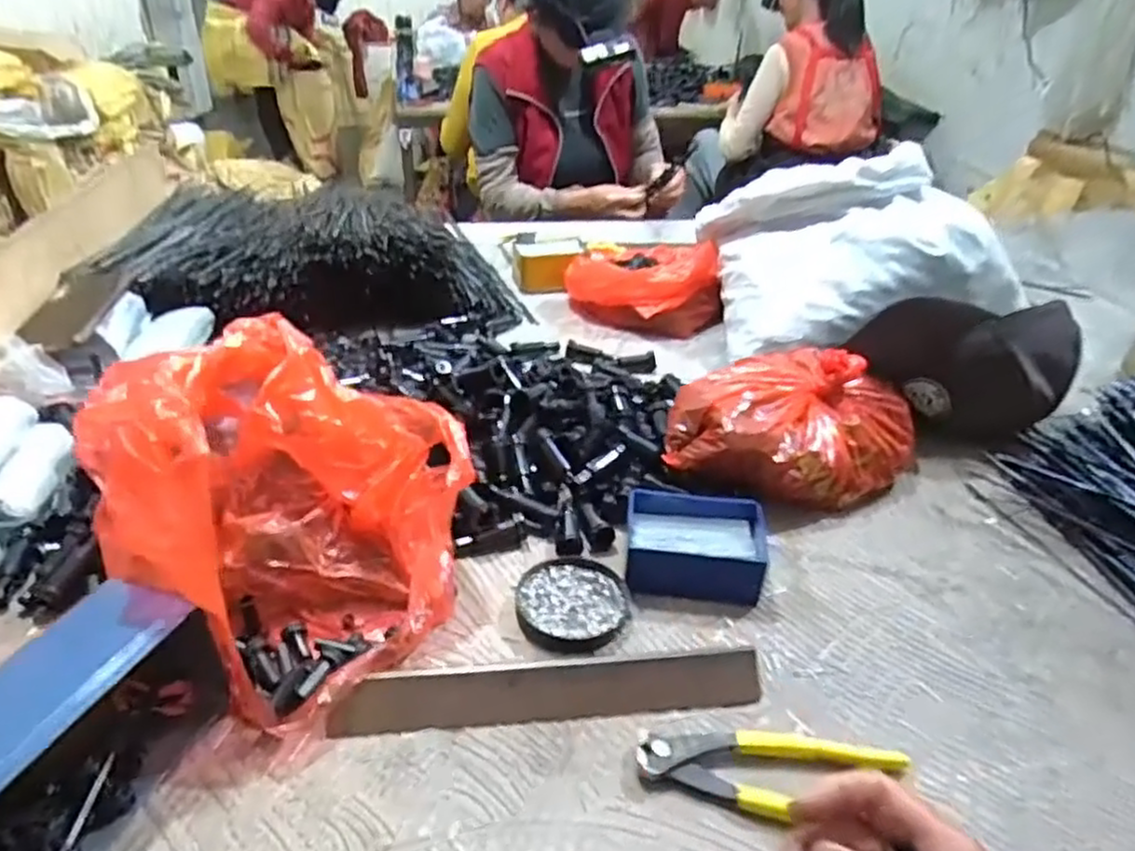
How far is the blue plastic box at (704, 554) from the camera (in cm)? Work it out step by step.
Edges: (627, 547), (768, 547)
Physical size ≈ 11.3 cm
Apparent size = 768 - 627 = 141 px
Focal length ≈ 730 px
Depth = focal length · physical size / apparent size = 730 · 11.3 / 141 = 58.5 cm
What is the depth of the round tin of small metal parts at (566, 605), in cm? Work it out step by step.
Edges: (514, 605), (630, 605)
Physical size ≈ 8.8 cm
Apparent size = 630 - 514 = 116 px
Depth = focal length · physical size / apparent size = 730 · 8.8 / 116 = 55.4 cm
